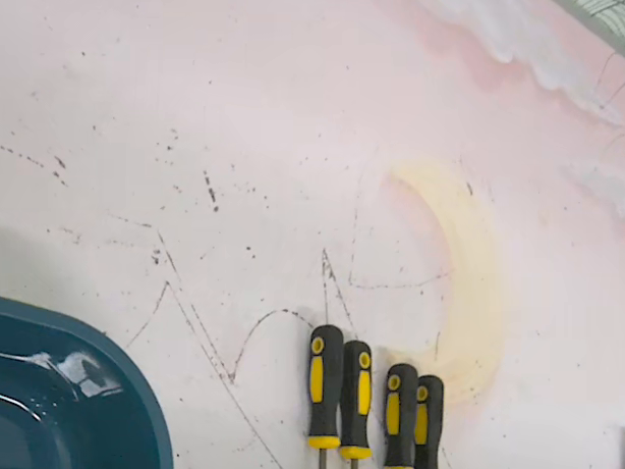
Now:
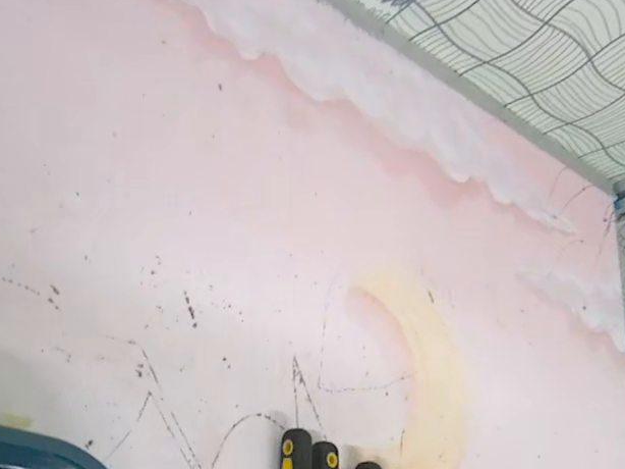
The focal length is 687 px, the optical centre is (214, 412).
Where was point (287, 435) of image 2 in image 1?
[317, 333]
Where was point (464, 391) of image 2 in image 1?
[503, 292]
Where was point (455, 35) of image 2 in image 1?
out of view
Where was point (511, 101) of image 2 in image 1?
out of view
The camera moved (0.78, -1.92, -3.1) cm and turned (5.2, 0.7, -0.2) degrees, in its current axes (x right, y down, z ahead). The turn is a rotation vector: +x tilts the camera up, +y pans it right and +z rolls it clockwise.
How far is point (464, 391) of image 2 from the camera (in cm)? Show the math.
In image 1: (503, 292)
Lens distortion: small, but non-square pixels can throw off triangulation
Estimated depth ≈ 52.8 cm
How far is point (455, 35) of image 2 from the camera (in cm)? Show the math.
In image 1: out of view, so can't triangulate
Estimated depth ≈ 59.0 cm
